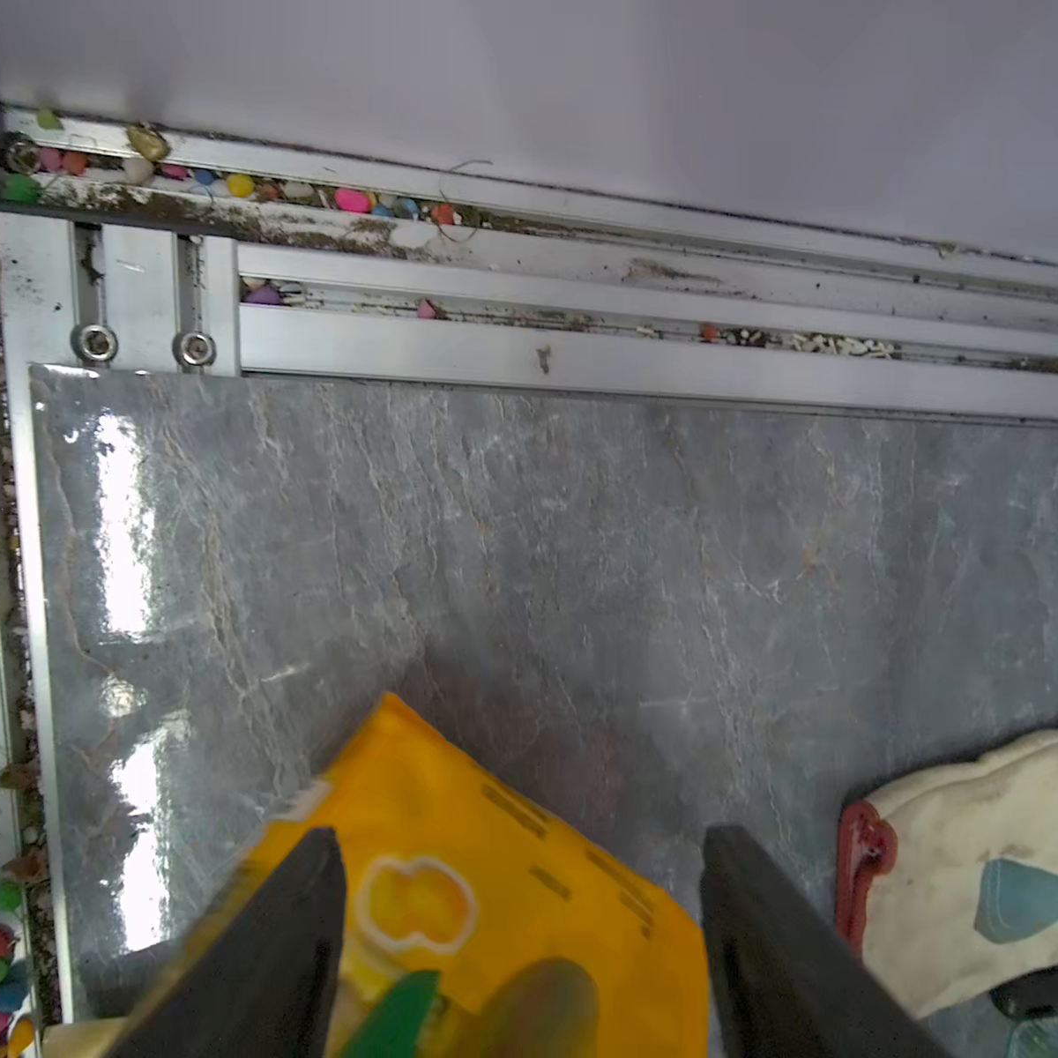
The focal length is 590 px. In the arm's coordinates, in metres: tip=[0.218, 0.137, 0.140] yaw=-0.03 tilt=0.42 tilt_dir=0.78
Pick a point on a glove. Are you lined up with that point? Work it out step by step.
Glove: at (1036, 853)
Spot straight below the gripper: (410, 608)
Offset right in the picture ≈ 0.306 m
Offset up in the picture ≈ -0.142 m
Picture right, in the arm's axes = (cos(yaw), sin(yaw)) = (cos(-0.03), sin(-0.03)) = (1.000, -0.030)
Picture up, in the arm's axes = (-sin(yaw), cos(yaw)) = (0.030, 1.000)
Move = offset right × picture right + offset up × picture up = 0.306 × (1.000, -0.030) + (-0.142) × (0.030, 1.000) = (0.302, -0.151) m
Goal = tip + move = (0.218, 0.137) + (0.302, -0.151) = (0.520, -0.014) m
Distance to move = √(0.302² + (-0.151)²) = 0.338 m
Lined up (within 0.02 m)? 0.338 ≥ 0.02, so no
